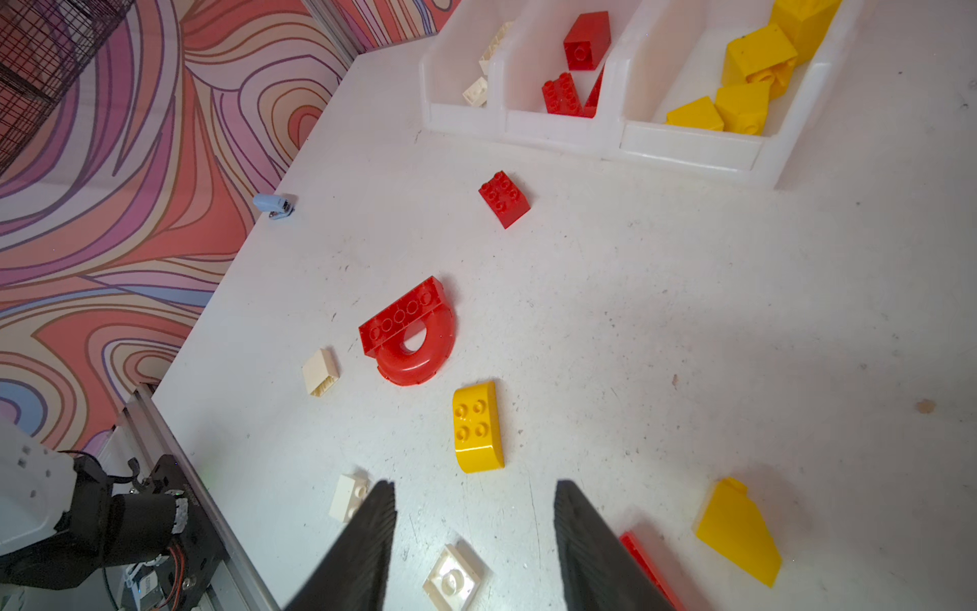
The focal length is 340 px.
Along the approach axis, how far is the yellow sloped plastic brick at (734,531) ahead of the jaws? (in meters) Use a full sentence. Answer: Measured along the approach axis, the fingertips are short of the yellow sloped plastic brick at (734,531) by 0.043 meters.
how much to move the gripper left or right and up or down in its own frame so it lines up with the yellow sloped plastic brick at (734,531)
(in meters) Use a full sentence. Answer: It's 0.130 meters to the right and 0.081 meters down in the gripper's frame.
